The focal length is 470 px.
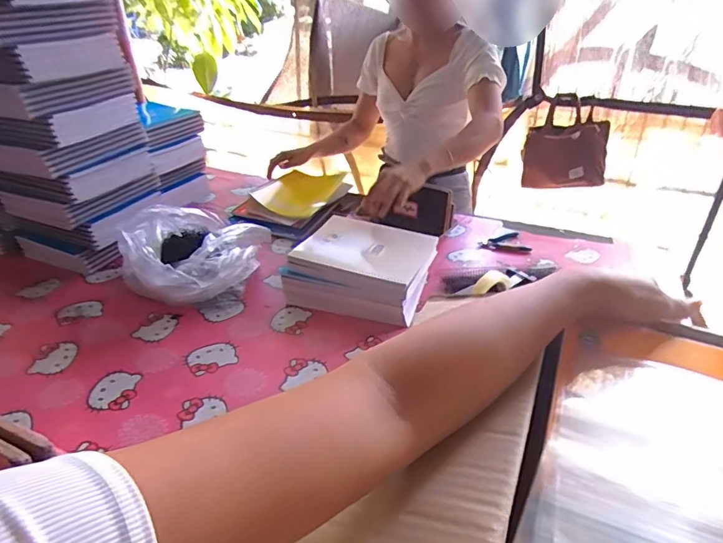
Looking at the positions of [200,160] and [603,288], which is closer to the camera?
[603,288]

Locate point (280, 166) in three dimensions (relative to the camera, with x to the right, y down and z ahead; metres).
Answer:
(-0.238, -0.308, 1.379)

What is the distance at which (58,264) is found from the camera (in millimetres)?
1019

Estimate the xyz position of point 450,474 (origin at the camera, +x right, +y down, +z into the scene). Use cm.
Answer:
(5.7, 12.9, 29.8)

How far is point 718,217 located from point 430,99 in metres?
1.099

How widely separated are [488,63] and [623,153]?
730mm

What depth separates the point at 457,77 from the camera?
1.205 m

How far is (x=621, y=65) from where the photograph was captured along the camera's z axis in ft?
5.532

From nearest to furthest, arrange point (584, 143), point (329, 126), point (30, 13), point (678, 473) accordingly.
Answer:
point (678, 473)
point (30, 13)
point (584, 143)
point (329, 126)

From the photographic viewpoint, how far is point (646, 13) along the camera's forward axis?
1.570 m

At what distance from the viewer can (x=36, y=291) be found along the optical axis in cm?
97.7

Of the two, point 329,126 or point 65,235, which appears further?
point 329,126

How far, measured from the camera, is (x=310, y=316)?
2.970 feet

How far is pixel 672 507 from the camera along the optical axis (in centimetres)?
27.4

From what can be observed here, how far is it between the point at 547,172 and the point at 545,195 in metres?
0.141

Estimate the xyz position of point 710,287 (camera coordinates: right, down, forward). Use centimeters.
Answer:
(124.6, 5.7, 166.9)

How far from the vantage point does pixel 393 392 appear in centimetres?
28.0

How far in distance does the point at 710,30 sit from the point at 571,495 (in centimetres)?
190.2

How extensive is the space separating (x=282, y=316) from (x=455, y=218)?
0.563 meters

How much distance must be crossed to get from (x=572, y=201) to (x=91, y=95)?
61.38 inches

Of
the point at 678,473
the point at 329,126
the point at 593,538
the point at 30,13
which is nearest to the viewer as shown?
the point at 593,538

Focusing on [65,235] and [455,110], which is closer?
[65,235]

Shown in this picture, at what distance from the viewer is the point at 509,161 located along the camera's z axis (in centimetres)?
170.9
